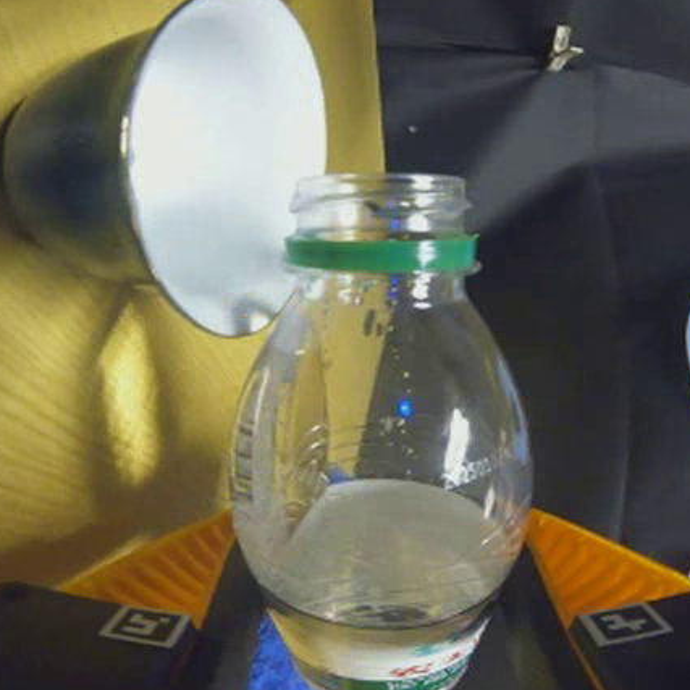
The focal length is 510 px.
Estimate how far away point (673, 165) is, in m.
0.497
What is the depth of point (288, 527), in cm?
9.1
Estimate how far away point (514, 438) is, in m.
0.097
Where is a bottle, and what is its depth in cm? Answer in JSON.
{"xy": [380, 432], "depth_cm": 8.8}
